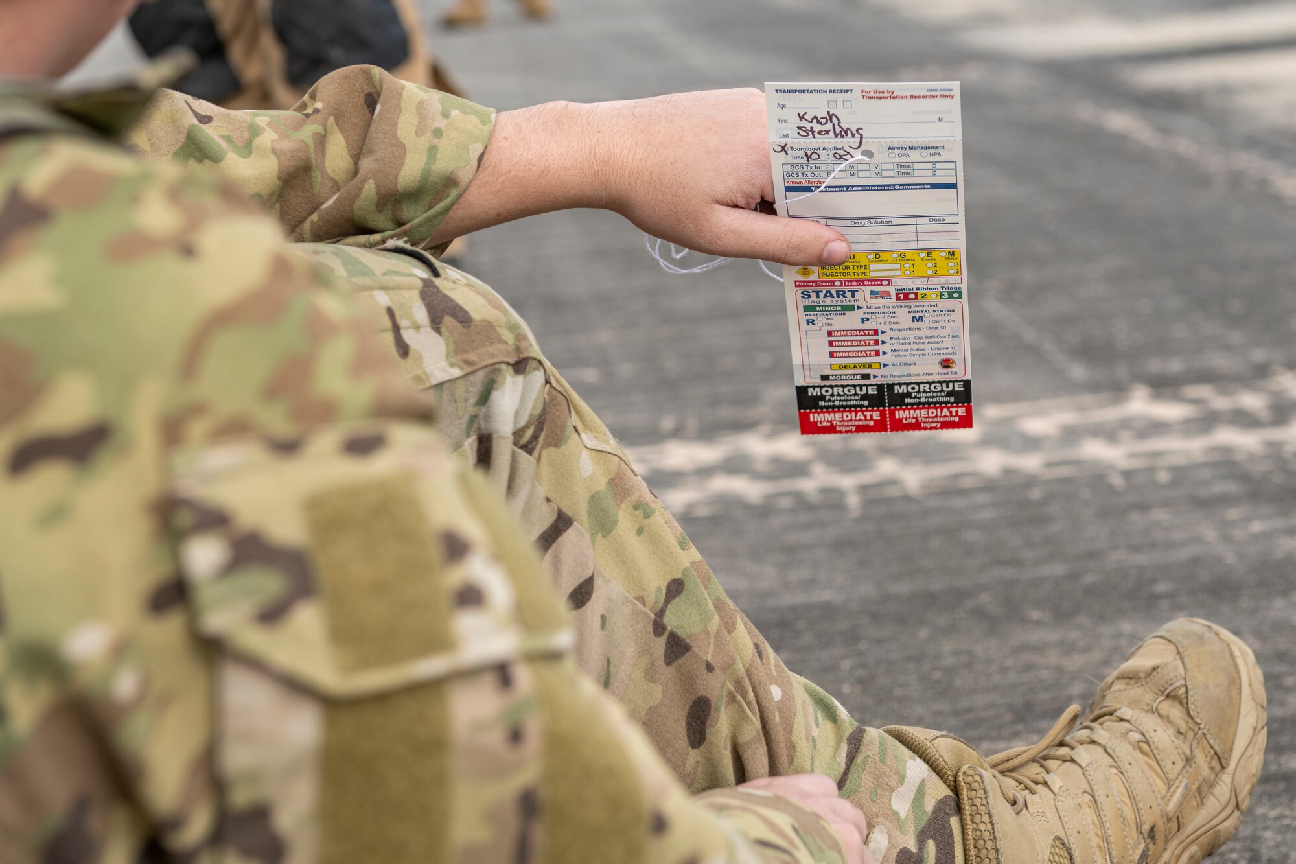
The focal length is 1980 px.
- how long is the thing, the triage tag at (894, 256)
- 0.200 m
- Tell me the width of the tan combat boot at (1120, 761) in the real world.
- 0.109 m
- The triage tag at (894, 256) — depth?
- 1.142 m
- What's the actual width across the triage tag at (894, 256)?
- 0.105 m
